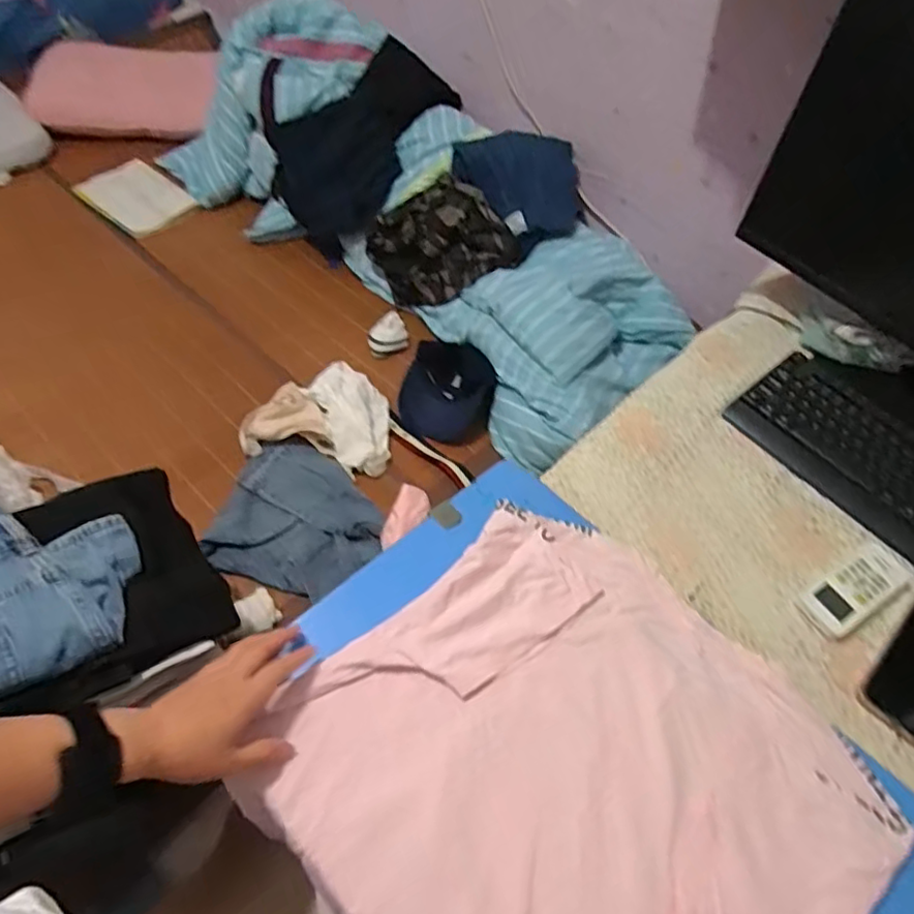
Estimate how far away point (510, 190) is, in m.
1.295
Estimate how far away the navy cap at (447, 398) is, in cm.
121.9
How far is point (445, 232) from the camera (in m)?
1.290
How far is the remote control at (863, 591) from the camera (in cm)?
66.9
